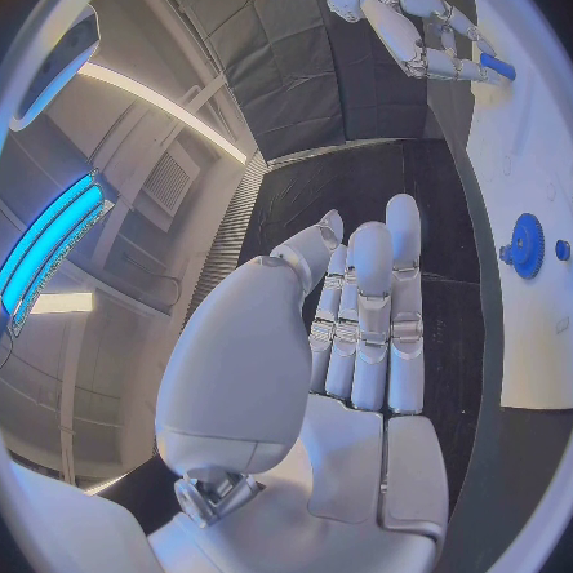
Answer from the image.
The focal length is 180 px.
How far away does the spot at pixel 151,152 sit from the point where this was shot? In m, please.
1.207 m.
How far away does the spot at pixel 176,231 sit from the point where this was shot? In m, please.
1.594 m.
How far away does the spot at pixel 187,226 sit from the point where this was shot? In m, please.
1.649 m.
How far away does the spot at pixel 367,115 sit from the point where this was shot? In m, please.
1.007 m.
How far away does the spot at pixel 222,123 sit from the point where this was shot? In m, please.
2.124 m.
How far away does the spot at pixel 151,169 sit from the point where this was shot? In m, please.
1.218 m.
